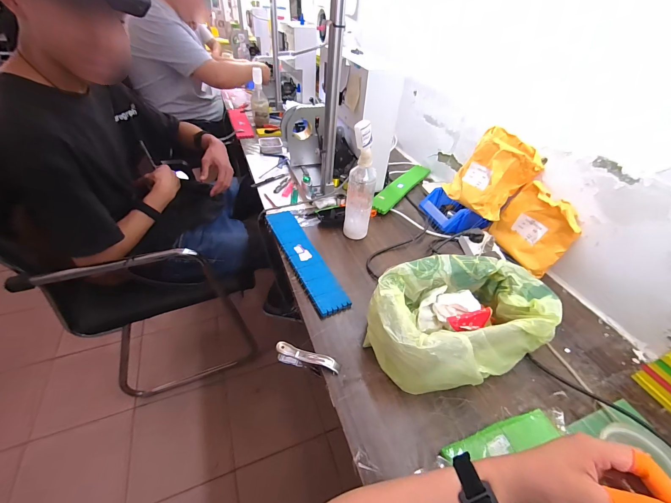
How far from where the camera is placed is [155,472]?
2.972 ft

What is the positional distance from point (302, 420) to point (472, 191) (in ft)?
3.157

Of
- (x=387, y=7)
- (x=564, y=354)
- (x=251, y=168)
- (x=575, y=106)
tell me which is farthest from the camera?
(x=387, y=7)

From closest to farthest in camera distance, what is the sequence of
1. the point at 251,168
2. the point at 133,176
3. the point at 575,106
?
the point at 575,106
the point at 133,176
the point at 251,168

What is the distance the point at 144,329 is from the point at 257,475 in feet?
2.414

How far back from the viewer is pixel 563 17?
59.1cm

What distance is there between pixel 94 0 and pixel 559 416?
1000 millimetres

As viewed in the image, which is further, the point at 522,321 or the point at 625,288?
the point at 625,288

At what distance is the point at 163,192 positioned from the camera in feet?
2.476

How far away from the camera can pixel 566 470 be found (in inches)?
11.49

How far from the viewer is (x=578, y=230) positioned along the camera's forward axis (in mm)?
584

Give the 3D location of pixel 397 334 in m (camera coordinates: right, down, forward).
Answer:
(0.092, 0.123, 0.434)

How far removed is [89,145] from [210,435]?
91.9 centimetres

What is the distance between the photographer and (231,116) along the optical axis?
49.56 inches

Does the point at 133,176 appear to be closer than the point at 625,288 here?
No

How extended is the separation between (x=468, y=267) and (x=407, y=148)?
71.2 cm

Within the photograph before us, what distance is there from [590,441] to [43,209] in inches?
39.49

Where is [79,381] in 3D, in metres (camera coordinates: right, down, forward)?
(-0.915, 0.467, 1.046)

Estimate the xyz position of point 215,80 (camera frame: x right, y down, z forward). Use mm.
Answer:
(-460, -658, 1122)

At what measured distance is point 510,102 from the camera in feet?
2.367

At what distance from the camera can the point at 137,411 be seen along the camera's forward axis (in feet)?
3.368

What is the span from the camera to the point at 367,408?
0.447 metres
